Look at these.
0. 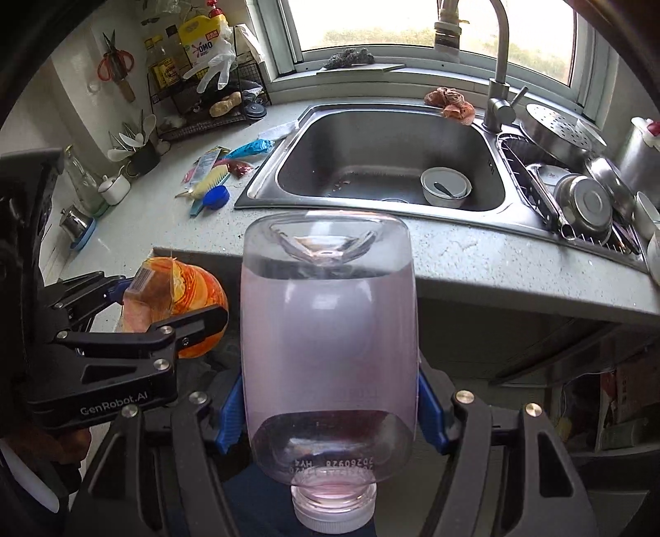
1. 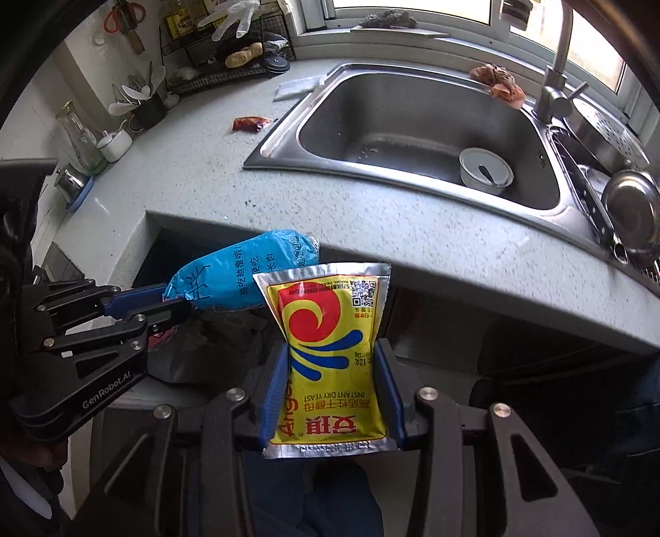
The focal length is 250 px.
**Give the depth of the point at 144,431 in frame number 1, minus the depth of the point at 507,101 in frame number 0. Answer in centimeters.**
-26.6 cm.

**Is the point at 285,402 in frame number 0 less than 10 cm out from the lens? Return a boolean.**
True

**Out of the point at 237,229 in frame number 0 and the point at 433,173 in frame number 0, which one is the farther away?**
The point at 433,173 in frame number 0.

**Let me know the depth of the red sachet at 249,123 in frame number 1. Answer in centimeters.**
Approx. 32.7 cm.

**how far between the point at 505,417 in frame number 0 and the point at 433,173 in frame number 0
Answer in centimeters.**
Approx. 59.2 cm.

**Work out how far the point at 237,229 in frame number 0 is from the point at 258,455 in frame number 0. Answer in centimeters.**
Approx. 31.8 cm.

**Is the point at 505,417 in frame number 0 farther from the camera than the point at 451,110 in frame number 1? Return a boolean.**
False

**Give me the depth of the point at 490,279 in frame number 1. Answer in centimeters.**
Approx. 18.7 cm.

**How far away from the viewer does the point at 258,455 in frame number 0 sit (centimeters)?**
Approx. 7.5 cm.

